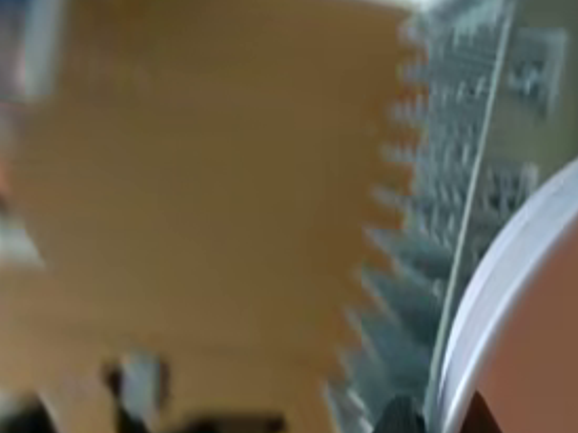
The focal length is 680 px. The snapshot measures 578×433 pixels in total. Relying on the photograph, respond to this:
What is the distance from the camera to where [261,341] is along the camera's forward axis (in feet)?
3.570

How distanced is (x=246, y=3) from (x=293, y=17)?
2.78 inches

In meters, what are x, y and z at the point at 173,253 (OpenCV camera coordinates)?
(-0.165, 0.054, 1.072)

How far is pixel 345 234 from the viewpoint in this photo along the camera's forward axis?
3.508 ft

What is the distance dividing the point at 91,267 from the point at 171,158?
19.7 centimetres

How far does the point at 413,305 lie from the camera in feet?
2.565

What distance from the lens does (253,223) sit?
1069 mm

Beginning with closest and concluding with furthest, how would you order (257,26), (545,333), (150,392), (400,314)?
(545,333), (150,392), (400,314), (257,26)

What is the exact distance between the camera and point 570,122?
444 millimetres

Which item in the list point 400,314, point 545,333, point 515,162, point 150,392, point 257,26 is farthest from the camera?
point 257,26

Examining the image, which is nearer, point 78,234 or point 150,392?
point 150,392

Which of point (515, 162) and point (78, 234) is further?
point (78, 234)

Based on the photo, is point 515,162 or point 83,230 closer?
point 515,162

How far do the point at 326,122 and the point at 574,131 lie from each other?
635 millimetres

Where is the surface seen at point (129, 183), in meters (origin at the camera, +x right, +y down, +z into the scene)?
(-0.226, -0.049, 1.062)

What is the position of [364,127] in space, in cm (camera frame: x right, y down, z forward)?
(12.0, -13.9, 105.9)

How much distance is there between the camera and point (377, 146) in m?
1.060

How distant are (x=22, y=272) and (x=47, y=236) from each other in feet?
0.204

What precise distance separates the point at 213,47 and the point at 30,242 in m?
0.386

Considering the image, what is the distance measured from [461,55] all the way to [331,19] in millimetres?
437

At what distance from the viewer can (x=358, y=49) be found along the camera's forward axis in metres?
1.053

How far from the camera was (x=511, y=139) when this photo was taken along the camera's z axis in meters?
0.447

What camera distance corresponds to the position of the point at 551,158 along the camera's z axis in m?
0.445
